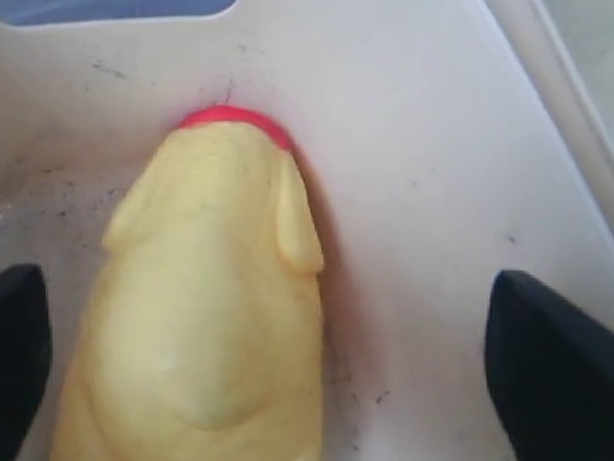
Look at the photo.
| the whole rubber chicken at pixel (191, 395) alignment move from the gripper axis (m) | left 0.021 / down 0.055 |
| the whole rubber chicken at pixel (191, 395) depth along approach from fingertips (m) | 0.043 |
